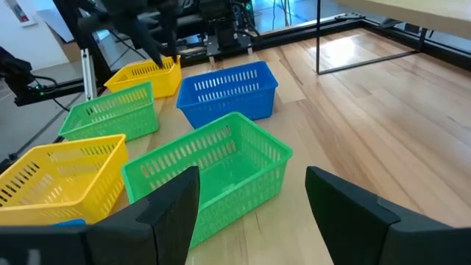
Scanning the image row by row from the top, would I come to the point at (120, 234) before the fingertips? no
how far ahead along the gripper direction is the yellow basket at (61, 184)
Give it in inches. roughly 8.1 in
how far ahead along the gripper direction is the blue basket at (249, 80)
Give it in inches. roughly 13.4 in
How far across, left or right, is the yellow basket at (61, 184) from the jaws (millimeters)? 264 mm left
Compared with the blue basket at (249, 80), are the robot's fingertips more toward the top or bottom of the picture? bottom
